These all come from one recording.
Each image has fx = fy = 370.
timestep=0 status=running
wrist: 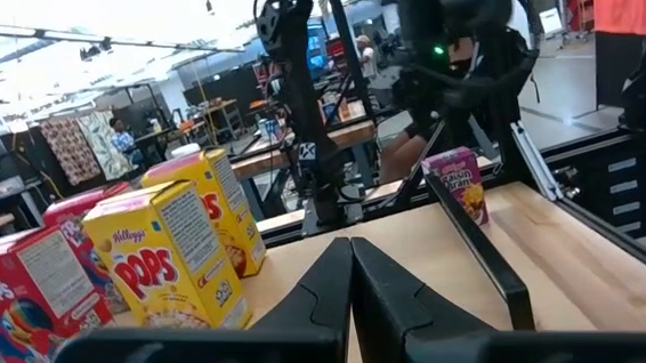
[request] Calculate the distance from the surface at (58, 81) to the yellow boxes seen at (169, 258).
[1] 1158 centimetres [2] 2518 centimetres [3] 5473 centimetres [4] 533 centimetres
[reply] 4
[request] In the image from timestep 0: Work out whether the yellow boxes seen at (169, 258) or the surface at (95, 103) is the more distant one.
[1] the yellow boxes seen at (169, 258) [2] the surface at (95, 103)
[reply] 2
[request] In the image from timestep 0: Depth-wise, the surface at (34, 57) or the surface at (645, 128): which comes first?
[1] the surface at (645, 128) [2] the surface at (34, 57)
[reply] 1
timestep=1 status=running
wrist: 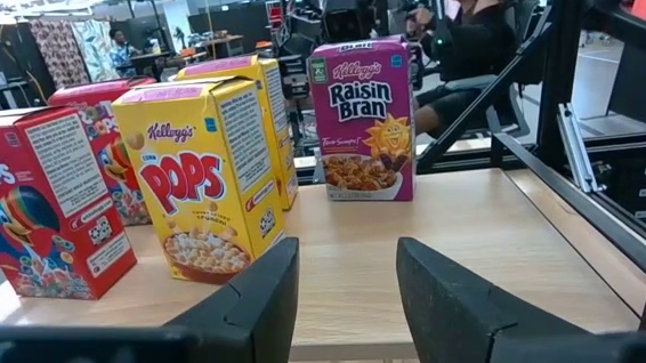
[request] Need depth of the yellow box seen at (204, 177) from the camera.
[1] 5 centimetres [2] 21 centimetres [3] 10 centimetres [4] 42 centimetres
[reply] 2
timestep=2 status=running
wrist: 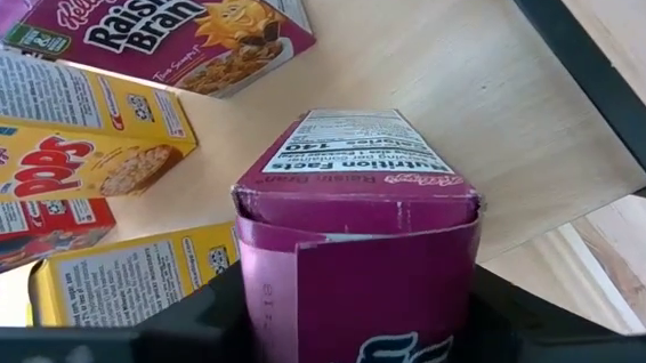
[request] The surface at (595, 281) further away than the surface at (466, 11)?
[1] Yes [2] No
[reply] 1
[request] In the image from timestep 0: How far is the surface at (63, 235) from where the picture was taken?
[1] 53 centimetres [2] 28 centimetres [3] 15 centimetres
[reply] 2
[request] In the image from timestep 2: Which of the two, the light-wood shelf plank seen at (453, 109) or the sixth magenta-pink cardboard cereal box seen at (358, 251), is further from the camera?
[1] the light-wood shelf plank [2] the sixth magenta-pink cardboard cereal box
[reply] 1
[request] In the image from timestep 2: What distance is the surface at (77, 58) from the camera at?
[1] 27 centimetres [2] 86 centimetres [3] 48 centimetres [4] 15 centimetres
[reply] 4
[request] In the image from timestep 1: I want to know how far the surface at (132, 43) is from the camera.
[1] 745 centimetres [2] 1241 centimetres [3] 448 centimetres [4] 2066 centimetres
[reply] 3
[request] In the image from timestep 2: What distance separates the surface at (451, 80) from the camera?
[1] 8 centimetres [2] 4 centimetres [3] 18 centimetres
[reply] 3
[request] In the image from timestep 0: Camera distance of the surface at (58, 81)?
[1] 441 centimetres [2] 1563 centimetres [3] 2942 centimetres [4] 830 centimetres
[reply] 1
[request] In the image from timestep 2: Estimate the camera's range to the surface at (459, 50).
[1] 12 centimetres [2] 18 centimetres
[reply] 2
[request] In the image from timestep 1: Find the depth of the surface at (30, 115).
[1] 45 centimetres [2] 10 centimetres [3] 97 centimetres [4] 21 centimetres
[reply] 4
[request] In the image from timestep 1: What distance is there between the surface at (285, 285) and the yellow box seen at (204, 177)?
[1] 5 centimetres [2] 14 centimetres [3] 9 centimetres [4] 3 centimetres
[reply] 2
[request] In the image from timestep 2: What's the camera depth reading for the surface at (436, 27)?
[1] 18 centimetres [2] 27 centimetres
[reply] 1
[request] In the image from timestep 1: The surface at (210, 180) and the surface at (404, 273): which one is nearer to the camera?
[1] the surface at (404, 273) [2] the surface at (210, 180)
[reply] 1
